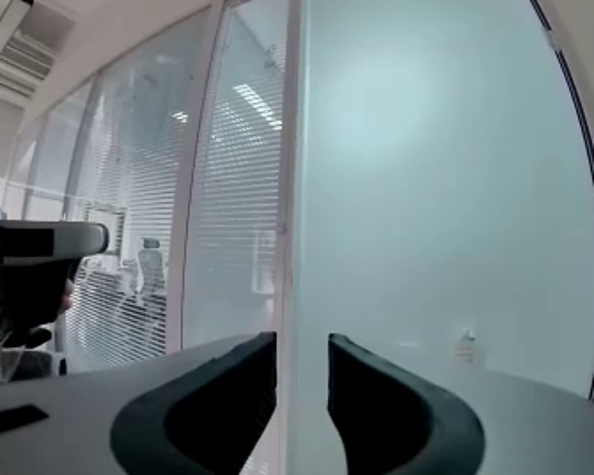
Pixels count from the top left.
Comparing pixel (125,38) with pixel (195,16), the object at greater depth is pixel (125,38).
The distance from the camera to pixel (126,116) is 49.1 inches.
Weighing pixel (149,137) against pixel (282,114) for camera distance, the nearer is pixel (282,114).
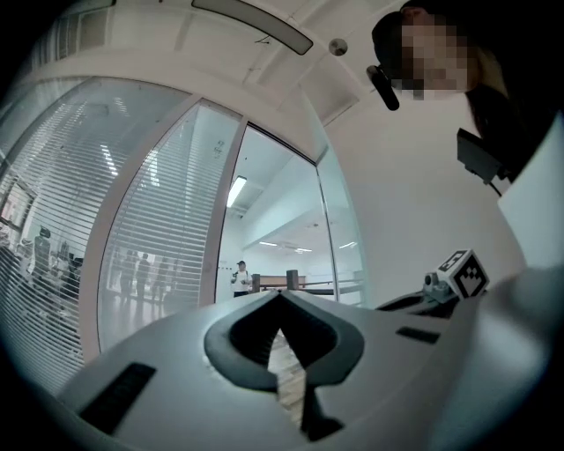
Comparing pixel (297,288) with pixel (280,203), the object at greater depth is pixel (280,203).
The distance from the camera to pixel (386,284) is 35.1 inches.
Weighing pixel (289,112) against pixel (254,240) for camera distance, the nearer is pixel (289,112).
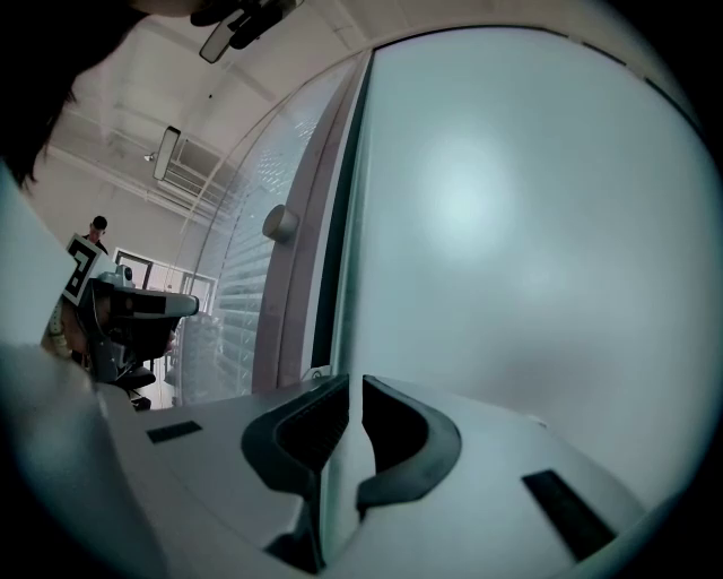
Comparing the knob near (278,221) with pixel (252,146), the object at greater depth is pixel (252,146).
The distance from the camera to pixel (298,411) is 2.5 inches.
